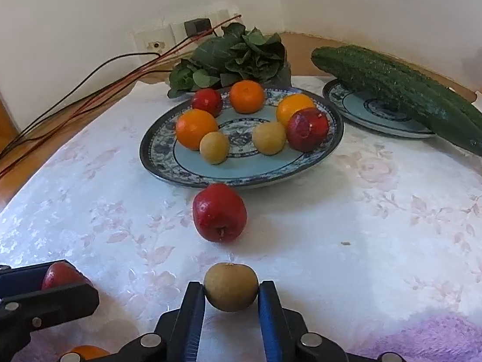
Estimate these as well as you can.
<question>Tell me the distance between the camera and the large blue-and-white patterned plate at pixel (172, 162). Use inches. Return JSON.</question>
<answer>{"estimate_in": 8.5}</answer>
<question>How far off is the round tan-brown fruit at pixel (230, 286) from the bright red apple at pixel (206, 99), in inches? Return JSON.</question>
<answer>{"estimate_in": 7.7}</answer>
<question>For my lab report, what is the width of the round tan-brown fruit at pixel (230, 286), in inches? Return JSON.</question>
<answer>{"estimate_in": 1.0}</answer>
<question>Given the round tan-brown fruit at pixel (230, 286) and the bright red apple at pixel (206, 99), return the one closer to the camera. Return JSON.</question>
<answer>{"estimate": "round tan-brown fruit"}</answer>
